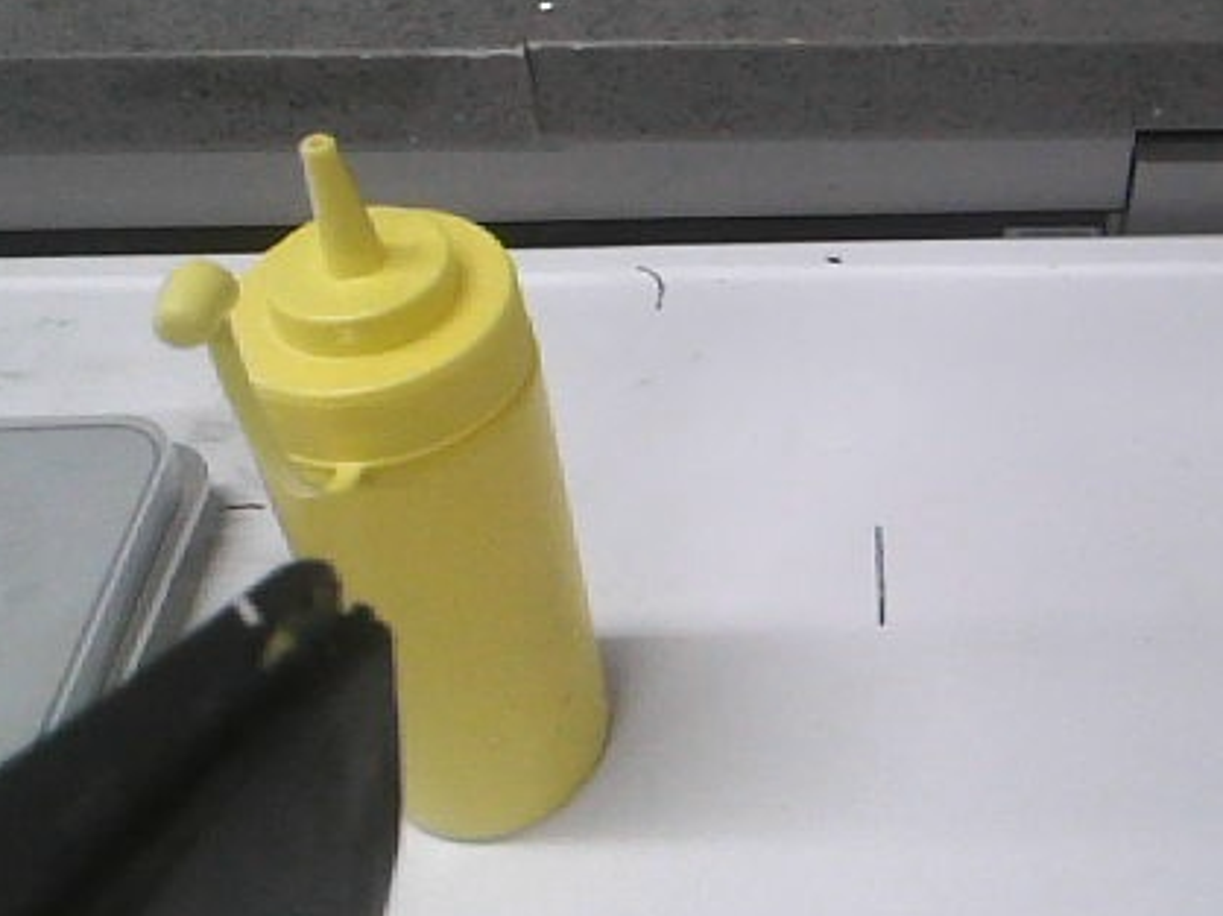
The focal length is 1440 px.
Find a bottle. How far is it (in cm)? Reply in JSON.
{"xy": [375, 358], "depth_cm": 28.2}
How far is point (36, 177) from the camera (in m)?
0.557
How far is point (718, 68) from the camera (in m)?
0.514
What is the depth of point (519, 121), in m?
0.527
